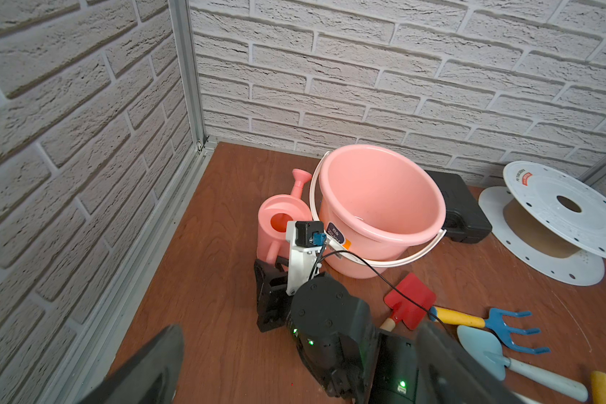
How far forward, along the gripper's axis, is the pink watering can from the tips of the jaws? Use millimeters. Format: JSON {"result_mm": 318}
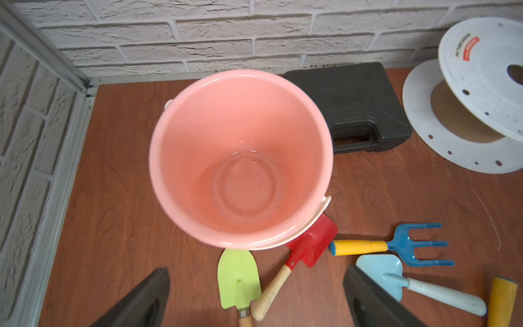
How far forward, along the gripper's axis, is the smooth pink bucket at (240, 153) from the tips of the jaws? Use millimeters. Format: JSON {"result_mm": 314}
